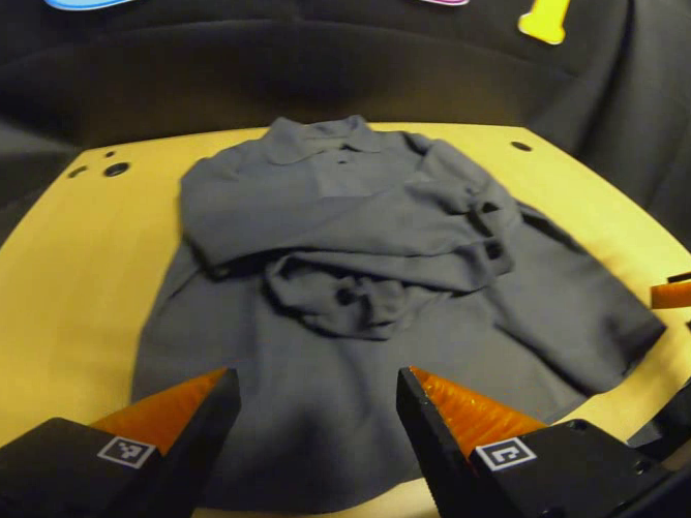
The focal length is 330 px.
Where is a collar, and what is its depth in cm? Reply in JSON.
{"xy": [292, 142], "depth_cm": 51.6}
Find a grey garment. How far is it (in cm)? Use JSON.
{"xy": [365, 266], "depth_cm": 26.6}
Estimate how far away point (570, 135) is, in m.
0.738
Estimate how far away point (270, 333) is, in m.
0.248
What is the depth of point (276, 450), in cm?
16.7
